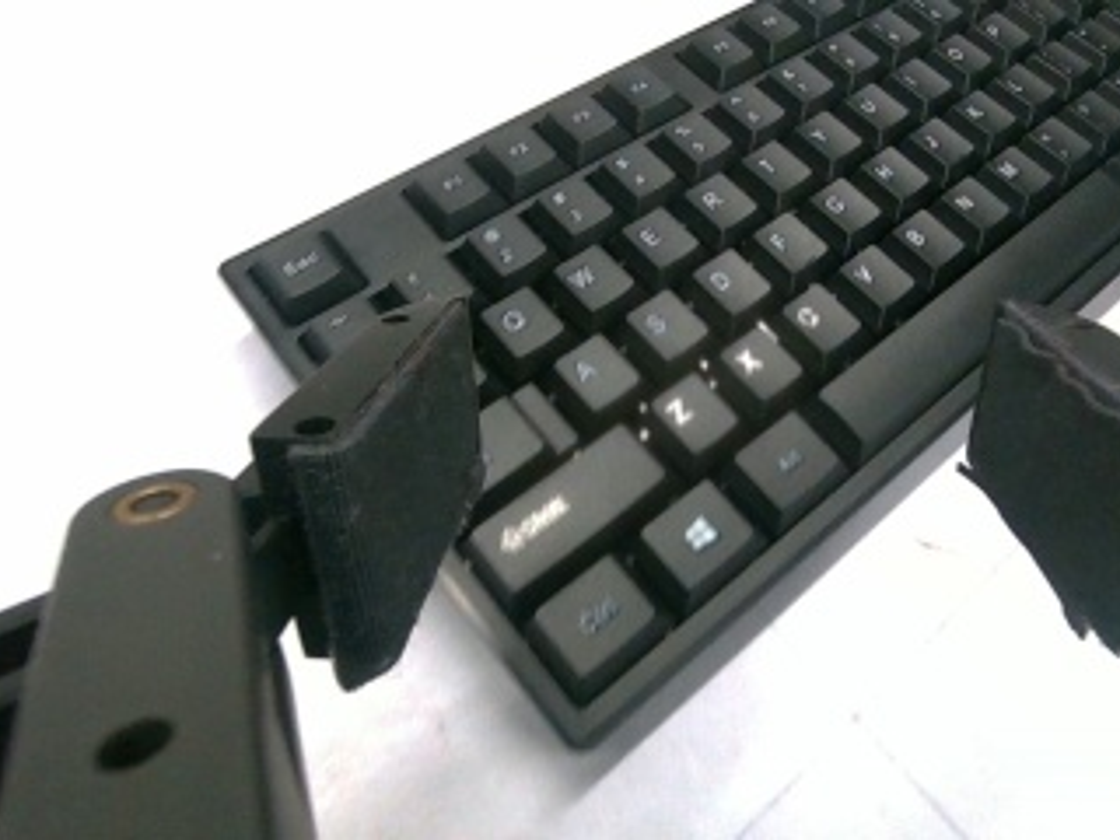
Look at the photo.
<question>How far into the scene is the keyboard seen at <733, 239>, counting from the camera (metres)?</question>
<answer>Its depth is about 0.178 metres.</answer>
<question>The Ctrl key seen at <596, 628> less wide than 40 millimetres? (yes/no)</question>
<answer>yes</answer>
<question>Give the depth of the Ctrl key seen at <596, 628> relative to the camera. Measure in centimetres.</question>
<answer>I'd estimate 13.2 centimetres.</answer>
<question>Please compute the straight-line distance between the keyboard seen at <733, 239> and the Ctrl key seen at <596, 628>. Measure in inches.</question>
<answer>Approximately 3.7 inches.</answer>
